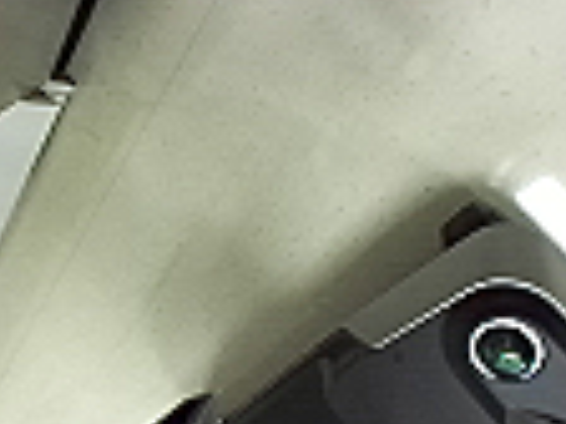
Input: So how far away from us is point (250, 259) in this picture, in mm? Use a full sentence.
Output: Point (250, 259) lies at roughly 773 millimeters from the camera.
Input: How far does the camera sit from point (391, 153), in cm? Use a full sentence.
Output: The estimated depth of point (391, 153) from the camera is 65.5 centimeters.
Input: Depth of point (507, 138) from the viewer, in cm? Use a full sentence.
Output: In camera coordinates, point (507, 138) has a depth of 59.3 centimeters.
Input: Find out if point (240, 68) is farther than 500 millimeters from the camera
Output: yes
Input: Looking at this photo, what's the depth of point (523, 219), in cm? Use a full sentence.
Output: Point (523, 219) appears at a camera distance of 59.5 centimeters.
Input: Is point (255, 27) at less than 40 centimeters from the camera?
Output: no
